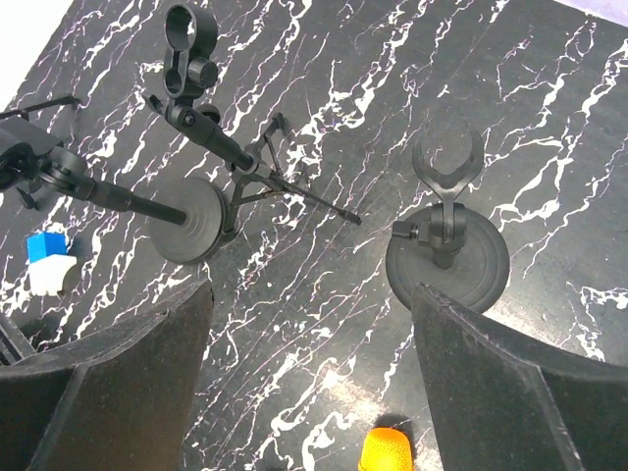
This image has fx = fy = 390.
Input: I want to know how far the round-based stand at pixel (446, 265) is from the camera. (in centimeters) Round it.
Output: It's 36 centimeters away.
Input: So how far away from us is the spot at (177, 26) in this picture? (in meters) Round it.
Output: About 0.24 meters from the camera.
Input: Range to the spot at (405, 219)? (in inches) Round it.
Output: Looks like 16 inches.
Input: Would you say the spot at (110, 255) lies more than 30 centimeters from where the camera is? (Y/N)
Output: Y
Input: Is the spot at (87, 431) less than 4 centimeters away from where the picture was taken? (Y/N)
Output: N
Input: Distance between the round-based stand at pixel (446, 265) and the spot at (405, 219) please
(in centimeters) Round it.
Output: Around 7 centimeters.
